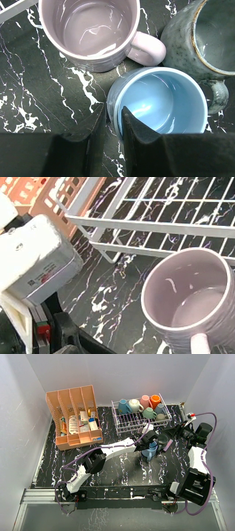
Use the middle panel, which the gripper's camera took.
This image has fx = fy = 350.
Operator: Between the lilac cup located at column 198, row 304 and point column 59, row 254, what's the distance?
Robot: 23.7 centimeters
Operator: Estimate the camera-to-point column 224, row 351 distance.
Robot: 12.4 centimeters
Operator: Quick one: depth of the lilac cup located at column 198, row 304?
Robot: 39.6 centimeters
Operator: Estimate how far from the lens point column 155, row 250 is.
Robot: 40.9 centimeters
